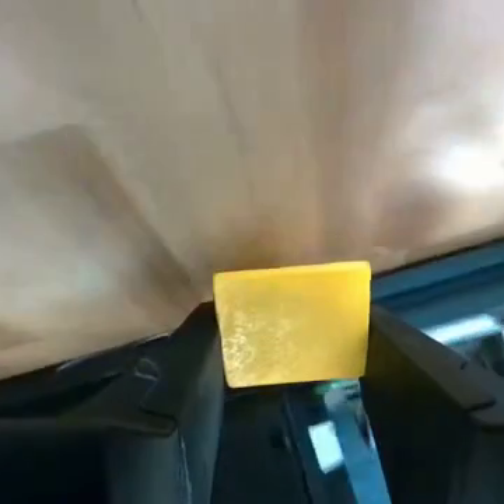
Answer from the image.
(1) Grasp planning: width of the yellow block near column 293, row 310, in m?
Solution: 0.031 m.
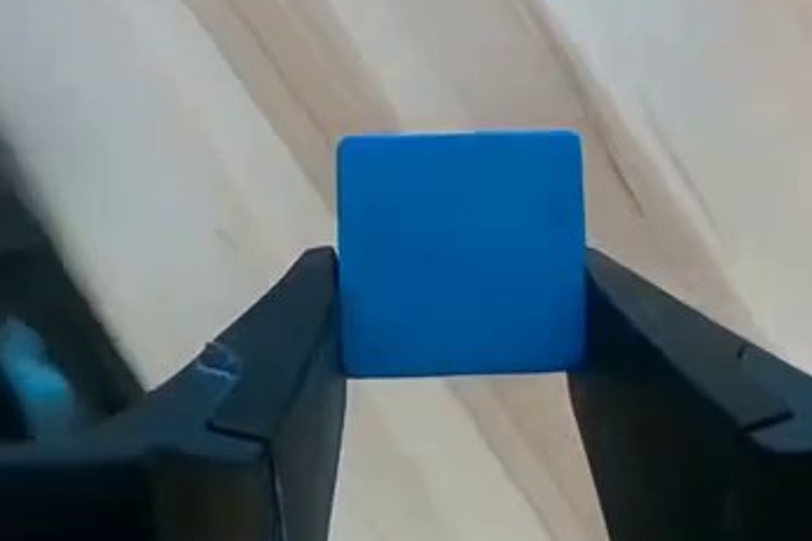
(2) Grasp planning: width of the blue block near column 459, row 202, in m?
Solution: 0.031 m.
